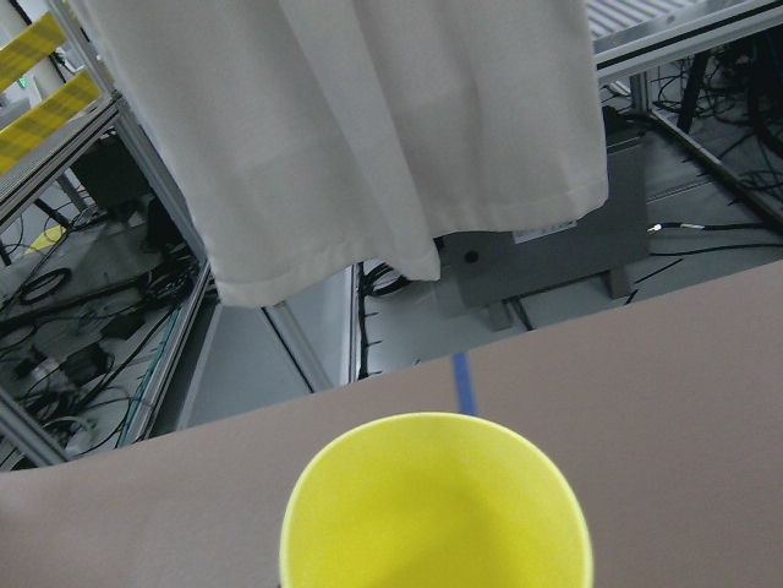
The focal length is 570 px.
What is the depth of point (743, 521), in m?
0.25
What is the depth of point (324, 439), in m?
0.37
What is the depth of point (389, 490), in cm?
18.1
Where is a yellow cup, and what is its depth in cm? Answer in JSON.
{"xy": [425, 499], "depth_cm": 18.6}
